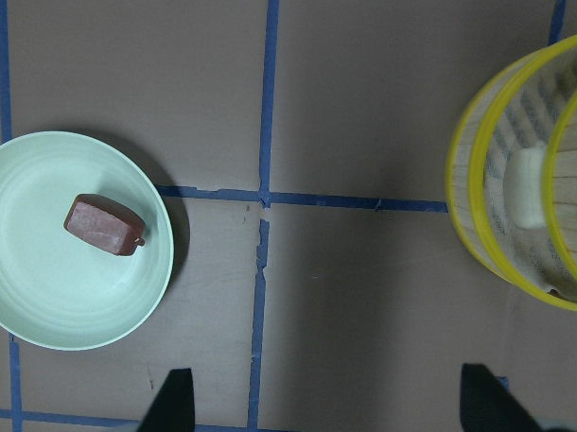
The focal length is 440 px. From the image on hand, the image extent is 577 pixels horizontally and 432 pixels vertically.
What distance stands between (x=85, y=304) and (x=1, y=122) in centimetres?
18.7

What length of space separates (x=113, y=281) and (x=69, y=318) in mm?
56

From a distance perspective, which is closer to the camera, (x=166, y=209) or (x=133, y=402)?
(x=166, y=209)

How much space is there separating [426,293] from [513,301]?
8.3 cm

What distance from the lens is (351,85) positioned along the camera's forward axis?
1.291ft

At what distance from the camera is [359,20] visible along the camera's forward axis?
1.266 ft

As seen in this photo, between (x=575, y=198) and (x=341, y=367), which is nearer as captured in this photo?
(x=575, y=198)

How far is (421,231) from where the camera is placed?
16.13 inches

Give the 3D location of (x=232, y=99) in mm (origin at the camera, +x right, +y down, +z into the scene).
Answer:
(-51, -105, 398)

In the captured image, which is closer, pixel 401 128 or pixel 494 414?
pixel 494 414

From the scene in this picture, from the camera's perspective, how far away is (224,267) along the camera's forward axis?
0.42m

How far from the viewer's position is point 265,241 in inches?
16.35

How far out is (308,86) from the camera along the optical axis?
1.295 ft

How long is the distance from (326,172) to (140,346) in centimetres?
25.0

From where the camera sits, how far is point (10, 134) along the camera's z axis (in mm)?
409

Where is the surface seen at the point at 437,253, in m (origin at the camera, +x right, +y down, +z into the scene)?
(0.140, 0.036, 0.412)

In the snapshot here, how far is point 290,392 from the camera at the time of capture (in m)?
0.44

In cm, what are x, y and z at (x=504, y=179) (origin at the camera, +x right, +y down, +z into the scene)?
(17.3, -3.0, 35.1)

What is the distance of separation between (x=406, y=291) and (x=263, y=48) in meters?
0.26

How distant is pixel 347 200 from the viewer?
408 millimetres

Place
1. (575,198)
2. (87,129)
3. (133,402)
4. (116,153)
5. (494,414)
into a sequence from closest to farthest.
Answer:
(494,414) → (575,198) → (116,153) → (87,129) → (133,402)

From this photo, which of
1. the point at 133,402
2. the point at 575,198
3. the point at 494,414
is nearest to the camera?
the point at 494,414

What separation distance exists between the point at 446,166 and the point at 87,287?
14.02 inches
